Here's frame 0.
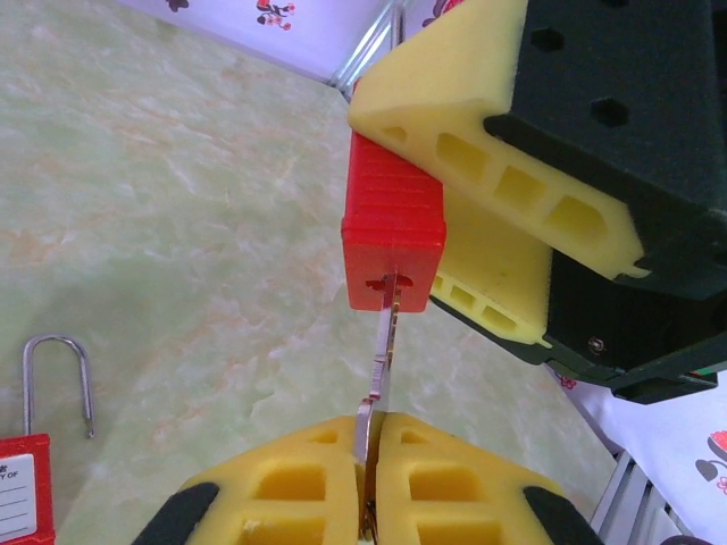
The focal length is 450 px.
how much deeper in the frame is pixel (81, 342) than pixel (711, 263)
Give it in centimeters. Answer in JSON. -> {"value_cm": 16.9}
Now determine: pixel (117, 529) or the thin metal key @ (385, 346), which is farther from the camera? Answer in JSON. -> {"value": "pixel (117, 529)"}
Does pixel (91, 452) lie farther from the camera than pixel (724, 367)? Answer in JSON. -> {"value": true}
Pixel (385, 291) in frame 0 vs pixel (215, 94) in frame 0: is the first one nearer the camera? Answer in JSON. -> {"value": true}
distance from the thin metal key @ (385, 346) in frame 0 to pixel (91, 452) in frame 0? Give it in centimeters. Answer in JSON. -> {"value_cm": 19.1}
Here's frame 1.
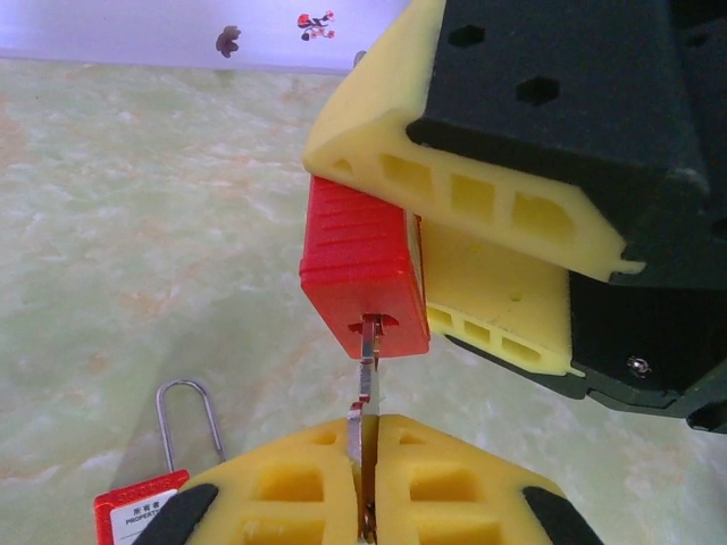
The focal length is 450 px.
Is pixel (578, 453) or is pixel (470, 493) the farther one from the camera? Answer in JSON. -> {"value": "pixel (578, 453)"}
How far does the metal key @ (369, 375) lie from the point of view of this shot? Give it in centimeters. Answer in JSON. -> {"value_cm": 8.5}
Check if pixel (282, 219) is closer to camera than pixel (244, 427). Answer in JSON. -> {"value": false}
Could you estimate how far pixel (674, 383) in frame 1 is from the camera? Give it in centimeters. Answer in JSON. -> {"value_cm": 9.0}
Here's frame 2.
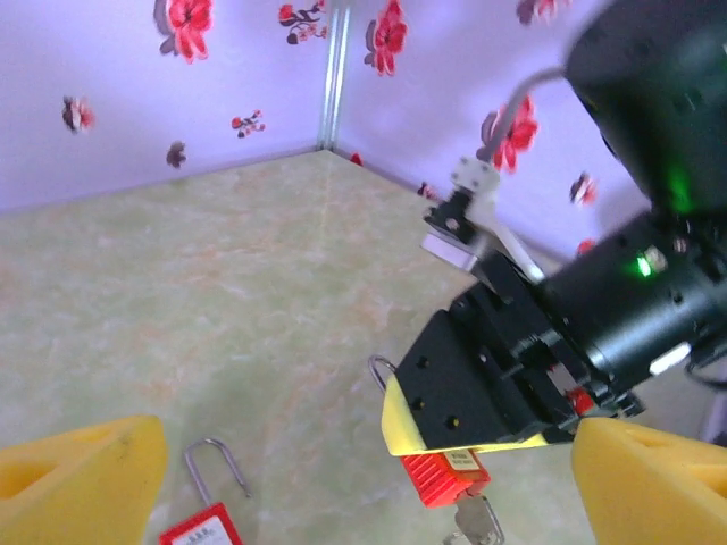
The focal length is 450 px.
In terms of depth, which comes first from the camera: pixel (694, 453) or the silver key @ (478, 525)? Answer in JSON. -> {"value": "pixel (694, 453)"}
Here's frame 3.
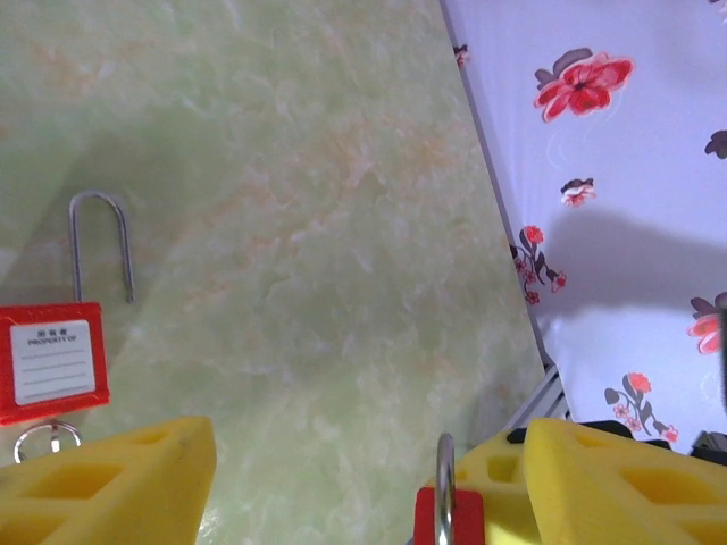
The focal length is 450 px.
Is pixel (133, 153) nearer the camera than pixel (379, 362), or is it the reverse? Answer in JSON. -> {"value": "pixel (133, 153)"}
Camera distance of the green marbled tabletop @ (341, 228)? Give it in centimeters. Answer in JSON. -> {"value_cm": 36.3}
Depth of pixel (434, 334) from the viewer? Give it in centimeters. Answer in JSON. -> {"value_cm": 43.4}
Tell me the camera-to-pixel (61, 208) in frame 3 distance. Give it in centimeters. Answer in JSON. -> {"value_cm": 21.1}
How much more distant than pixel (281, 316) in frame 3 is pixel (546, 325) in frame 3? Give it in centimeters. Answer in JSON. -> {"value_cm": 36.7}
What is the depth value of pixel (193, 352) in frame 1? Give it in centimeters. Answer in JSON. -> {"value_cm": 27.7}
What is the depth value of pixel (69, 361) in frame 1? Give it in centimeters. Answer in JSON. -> {"value_cm": 24.9}
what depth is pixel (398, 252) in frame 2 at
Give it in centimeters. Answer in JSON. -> {"value_cm": 59.6}
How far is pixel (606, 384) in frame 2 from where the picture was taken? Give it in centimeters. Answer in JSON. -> {"value_cm": 16.3}
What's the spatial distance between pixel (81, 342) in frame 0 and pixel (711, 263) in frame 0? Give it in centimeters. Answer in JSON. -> {"value_cm": 26.9}
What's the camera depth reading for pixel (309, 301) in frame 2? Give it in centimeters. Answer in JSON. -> {"value_cm": 48.2}
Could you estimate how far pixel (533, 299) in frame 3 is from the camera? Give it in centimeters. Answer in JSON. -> {"value_cm": 67.0}
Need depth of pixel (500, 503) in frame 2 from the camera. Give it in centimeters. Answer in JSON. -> {"value_cm": 32.2}
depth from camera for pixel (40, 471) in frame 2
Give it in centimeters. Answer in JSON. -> {"value_cm": 7.0}
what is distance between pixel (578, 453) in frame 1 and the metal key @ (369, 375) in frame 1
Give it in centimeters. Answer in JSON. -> {"value_cm": 29.5}
